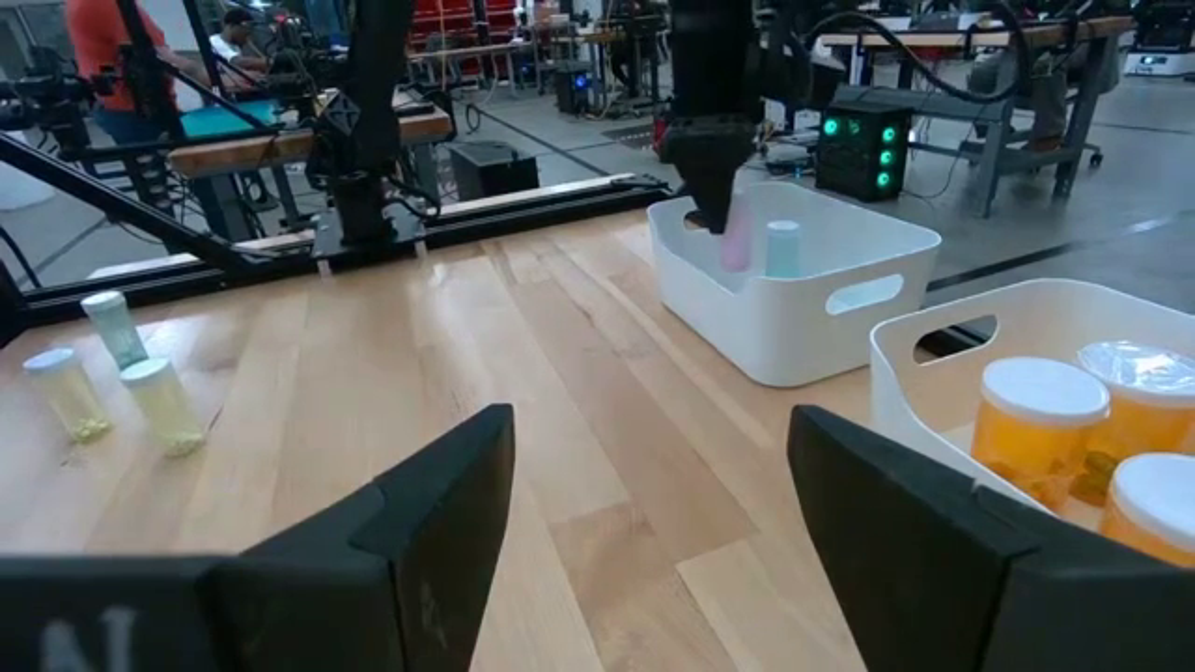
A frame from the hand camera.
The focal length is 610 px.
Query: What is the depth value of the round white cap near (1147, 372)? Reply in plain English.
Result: The round white cap near (1147, 372) appears at a camera distance of 26.1cm.
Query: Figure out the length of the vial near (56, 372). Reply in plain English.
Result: The span of the vial near (56, 372) along its longest direction is 6.6cm.
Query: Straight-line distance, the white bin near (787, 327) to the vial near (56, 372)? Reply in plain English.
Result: The real-world distance between the white bin near (787, 327) and the vial near (56, 372) is approximately 47.3cm.
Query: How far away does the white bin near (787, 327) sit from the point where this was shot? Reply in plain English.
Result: The white bin near (787, 327) sits 37.1cm from the camera.
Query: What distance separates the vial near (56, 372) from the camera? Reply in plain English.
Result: The vial near (56, 372) sits 39.4cm from the camera.
